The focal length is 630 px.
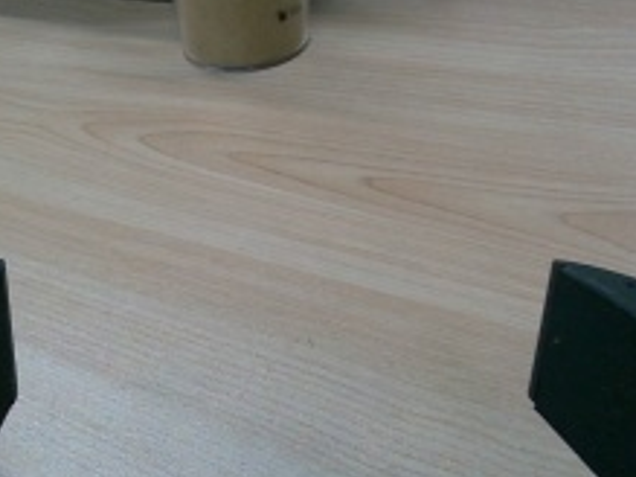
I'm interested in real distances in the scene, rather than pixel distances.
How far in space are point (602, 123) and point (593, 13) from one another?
2.52 inches

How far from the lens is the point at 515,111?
172 mm

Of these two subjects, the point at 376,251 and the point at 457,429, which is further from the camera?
the point at 376,251

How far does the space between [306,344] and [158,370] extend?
2.8cm

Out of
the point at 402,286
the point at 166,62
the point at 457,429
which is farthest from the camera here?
the point at 166,62

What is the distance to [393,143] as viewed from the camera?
0.163 m

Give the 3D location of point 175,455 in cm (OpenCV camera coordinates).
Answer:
(-2.3, 3.5, 10.0)

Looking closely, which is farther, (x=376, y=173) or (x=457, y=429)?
(x=376, y=173)

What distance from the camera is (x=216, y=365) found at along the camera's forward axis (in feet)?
0.371

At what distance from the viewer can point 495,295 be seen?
0.125 m

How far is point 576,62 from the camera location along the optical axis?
0.190 metres

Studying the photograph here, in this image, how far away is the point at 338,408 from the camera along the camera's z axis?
10.6cm

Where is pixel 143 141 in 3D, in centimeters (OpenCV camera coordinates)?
(-4.8, -2.7, 16.9)

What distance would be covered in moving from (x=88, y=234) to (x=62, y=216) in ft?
0.036

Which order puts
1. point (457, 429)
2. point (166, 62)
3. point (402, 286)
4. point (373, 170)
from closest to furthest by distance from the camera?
point (457, 429) → point (402, 286) → point (373, 170) → point (166, 62)

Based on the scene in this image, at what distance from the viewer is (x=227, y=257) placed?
0.440ft

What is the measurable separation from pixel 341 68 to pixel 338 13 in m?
0.041

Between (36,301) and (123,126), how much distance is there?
0.068 m

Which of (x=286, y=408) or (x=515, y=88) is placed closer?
(x=286, y=408)

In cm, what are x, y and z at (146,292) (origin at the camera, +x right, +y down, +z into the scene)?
(-3.5, 1.1, 12.7)

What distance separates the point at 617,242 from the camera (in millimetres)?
134

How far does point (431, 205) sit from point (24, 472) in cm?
9.8

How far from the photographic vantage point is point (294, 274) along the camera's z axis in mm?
130
